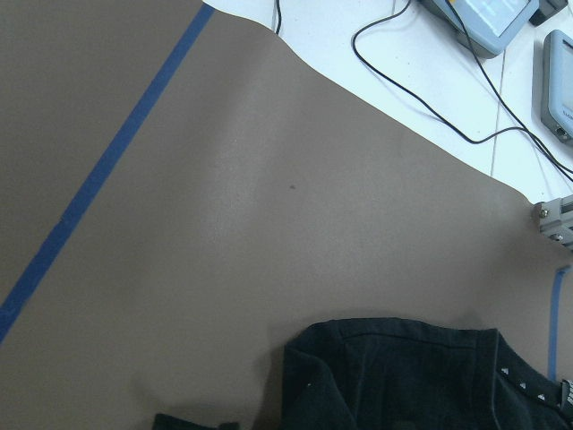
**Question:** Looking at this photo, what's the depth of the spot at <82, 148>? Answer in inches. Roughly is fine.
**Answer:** 10 in

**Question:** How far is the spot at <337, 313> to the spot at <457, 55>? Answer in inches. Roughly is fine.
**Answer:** 21 in

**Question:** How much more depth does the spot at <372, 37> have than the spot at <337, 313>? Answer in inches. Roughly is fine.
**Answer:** 11 in

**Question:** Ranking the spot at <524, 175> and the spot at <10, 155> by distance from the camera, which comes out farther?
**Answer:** The spot at <524, 175>

